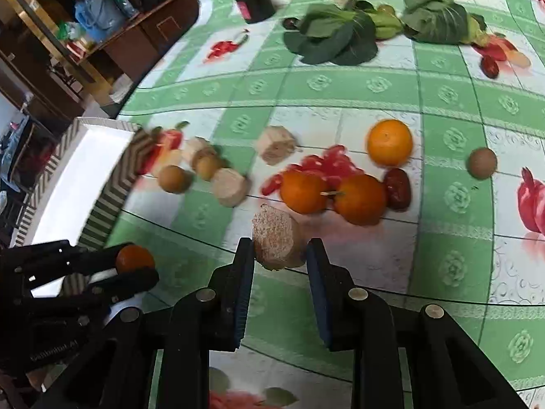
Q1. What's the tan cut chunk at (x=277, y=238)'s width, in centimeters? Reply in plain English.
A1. To fit around the tan cut chunk at (x=277, y=238), the fingers should spread 2.5 cm.

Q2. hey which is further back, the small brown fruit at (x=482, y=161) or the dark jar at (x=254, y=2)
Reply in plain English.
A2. Of the small brown fruit at (x=482, y=161) and the dark jar at (x=254, y=2), the one farther from the camera is the dark jar.

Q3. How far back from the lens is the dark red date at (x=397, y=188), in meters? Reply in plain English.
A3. The dark red date at (x=397, y=188) is at a depth of 0.145 m.

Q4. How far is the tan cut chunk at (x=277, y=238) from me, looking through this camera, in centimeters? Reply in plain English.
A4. The tan cut chunk at (x=277, y=238) has a depth from the camera of 11.8 cm.

